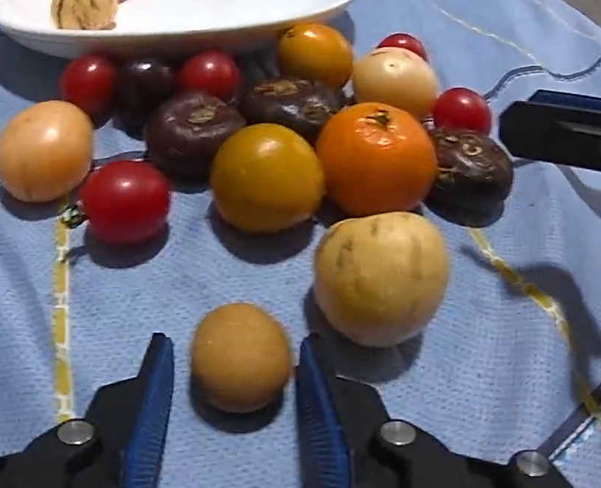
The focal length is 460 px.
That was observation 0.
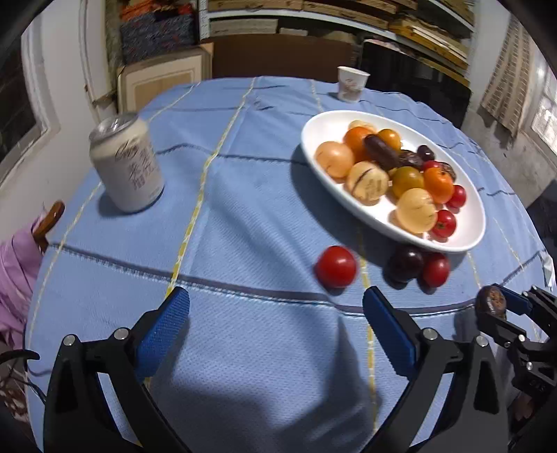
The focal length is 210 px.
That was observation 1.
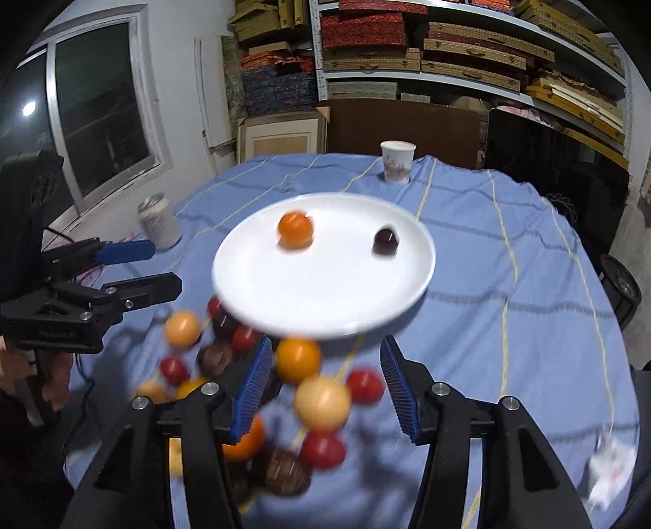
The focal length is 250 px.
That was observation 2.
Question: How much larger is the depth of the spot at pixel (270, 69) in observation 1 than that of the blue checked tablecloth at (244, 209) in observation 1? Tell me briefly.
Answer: 0.796 m.

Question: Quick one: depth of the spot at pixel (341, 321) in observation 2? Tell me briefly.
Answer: Estimated at 0.233 m.

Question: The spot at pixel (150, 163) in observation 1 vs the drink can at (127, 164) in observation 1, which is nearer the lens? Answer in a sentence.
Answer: That would be the drink can at (127, 164) in observation 1.

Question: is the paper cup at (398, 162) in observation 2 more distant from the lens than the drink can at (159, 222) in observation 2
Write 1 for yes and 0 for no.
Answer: 1

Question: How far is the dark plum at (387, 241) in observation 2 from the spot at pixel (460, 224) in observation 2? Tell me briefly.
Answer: Best guess: 0.172 m.

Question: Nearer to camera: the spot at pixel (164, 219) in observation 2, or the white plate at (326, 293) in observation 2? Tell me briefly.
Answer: Going with the white plate at (326, 293) in observation 2.

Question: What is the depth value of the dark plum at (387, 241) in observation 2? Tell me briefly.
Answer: 0.288 m or so.

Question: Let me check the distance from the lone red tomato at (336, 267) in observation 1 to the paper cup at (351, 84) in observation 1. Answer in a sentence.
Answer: The distance is about 0.439 m.

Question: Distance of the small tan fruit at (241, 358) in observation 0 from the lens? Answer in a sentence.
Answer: The small tan fruit at (241, 358) in observation 0 sits about 0.107 m away.

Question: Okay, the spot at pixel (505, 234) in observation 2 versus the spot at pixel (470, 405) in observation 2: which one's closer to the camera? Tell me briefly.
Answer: Going with the spot at pixel (470, 405) in observation 2.

